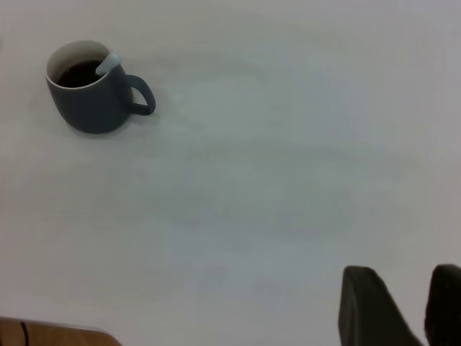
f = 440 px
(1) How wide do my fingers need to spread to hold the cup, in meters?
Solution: 0.094
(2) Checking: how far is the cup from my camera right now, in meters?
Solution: 0.535
